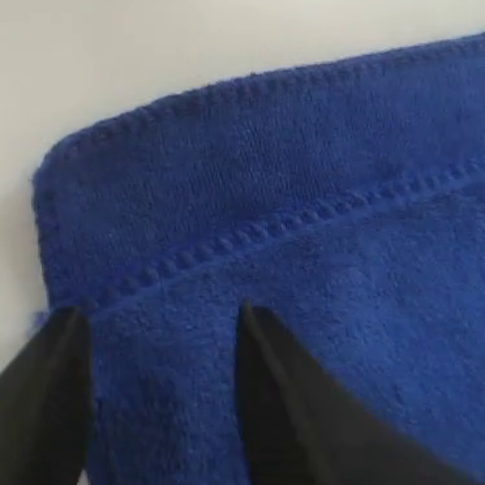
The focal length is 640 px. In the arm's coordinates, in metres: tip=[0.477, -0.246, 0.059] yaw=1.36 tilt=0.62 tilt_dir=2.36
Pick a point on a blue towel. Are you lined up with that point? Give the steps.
Blue towel: at (373, 197)
Spot straight below the gripper: (122, 341)
Gap right in the picture ≈ 0.072 m
Gap up in the picture ≈ 0.036 m
Picture right, in the arm's axes = (cos(yaw), sin(yaw)) = (cos(1.36), sin(1.36)) = (0.209, 0.978)
Picture up, in the arm's axes = (-sin(yaw), cos(yaw)) = (-0.978, 0.209)
Move = gap right * picture right + gap up * picture up = 0.072 * (0.209, 0.978) + 0.036 * (-0.978, 0.209) = (-0.020, 0.078) m
Target = tip + move = (0.477, -0.246) + (-0.020, 0.078) = (0.457, -0.168) m
Length of the move = sqrt((-0.020)^2 + 0.078^2) = 0.081 m
Lined up (within 0.02 m)? 0.081 >= 0.02, so no
